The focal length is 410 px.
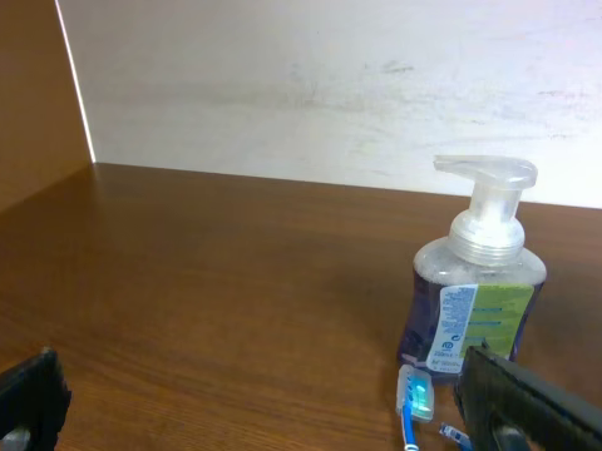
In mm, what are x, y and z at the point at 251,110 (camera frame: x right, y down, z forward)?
(-78, -177, 626)

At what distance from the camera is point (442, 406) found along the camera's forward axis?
29.6cm

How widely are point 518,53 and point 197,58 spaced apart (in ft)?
1.419

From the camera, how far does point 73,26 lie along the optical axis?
2.072ft

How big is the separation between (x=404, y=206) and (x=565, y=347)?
0.899 ft

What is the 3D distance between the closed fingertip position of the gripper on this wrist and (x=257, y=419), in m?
0.212

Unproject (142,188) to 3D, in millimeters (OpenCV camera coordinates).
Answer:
(-255, -59, 633)

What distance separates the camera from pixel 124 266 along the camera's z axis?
1.447ft

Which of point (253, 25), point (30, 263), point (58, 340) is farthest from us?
point (253, 25)

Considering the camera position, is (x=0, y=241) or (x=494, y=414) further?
(x=0, y=241)

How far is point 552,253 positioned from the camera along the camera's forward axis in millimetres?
477

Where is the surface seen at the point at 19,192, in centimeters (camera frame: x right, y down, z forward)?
(-43.6, -5.2, 59.0)

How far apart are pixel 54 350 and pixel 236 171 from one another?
0.416 m

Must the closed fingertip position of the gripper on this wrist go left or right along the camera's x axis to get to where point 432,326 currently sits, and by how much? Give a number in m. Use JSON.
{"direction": "right", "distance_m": 0.098}

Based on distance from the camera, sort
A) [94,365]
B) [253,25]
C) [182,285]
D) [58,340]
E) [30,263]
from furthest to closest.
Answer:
[253,25], [30,263], [182,285], [58,340], [94,365]

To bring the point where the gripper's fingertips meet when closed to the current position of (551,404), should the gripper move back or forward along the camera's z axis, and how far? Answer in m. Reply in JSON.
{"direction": "back", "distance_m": 0.024}

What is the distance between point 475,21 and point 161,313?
493mm

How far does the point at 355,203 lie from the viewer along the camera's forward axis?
585 mm

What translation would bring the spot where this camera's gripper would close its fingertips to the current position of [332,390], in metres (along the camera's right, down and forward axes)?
(0.032, 0.088, 0.209)

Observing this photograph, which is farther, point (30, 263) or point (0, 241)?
point (0, 241)

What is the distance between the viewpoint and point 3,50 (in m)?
0.542

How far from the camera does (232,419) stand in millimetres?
279

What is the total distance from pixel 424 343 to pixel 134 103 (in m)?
0.599

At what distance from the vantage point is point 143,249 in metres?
0.471

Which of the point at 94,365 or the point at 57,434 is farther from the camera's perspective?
the point at 94,365

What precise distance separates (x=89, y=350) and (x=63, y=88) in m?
0.520

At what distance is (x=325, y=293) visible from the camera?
40.5 cm
